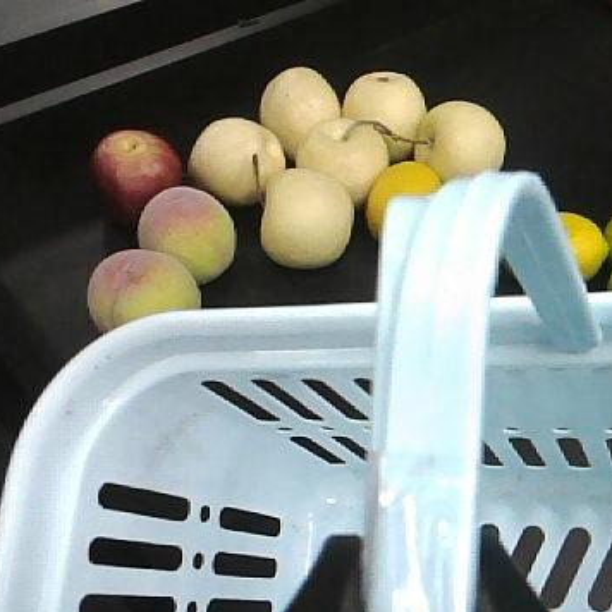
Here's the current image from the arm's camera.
From the camera's view, is it untrue that the basket handle located at (447, 239) is not to the right of the apple located at (138, 164)?
[a] yes [b] no

a

Seen from the camera, is the motion right or left when the hand shifts sideways from where the apple located at (138, 164) is to where the lemon located at (408, 176) is?
[a] left [b] right

b

